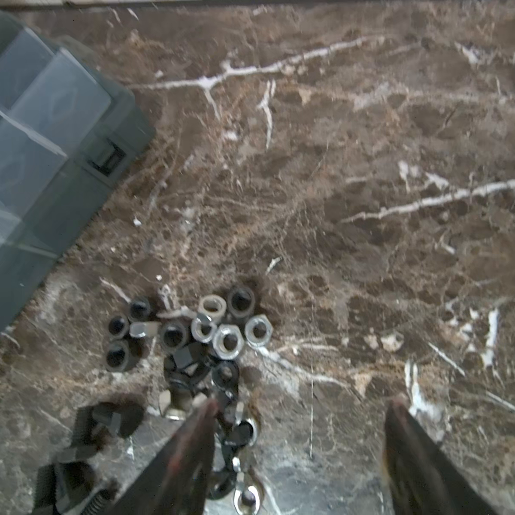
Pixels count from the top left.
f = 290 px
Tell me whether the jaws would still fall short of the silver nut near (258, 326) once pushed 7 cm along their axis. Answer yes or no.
Yes.
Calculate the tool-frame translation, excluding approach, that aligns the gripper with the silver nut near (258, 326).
The gripper should go 3.4 cm to the left and 6.4 cm down.
